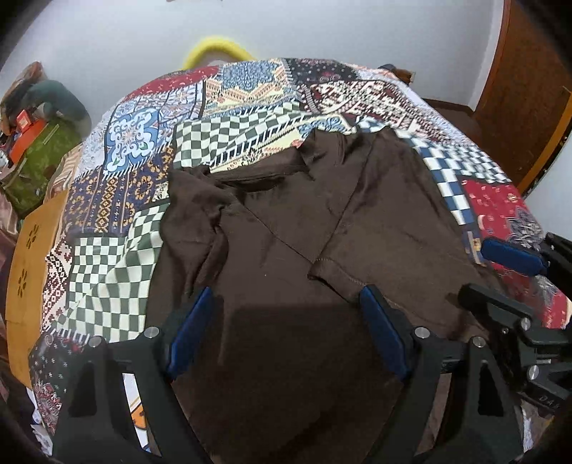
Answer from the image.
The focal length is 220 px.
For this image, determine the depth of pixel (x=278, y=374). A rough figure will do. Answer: 10 cm
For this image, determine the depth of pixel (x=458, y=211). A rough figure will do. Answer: 15 cm
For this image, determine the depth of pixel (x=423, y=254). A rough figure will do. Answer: 13 cm
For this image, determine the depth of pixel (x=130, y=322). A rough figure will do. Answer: 14 cm
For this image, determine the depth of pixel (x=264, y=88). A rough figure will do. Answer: 36 cm
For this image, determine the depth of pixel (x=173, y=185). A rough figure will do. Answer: 15 cm
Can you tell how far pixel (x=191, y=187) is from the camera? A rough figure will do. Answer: 15 cm
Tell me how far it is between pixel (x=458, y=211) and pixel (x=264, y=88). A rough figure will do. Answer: 38 cm
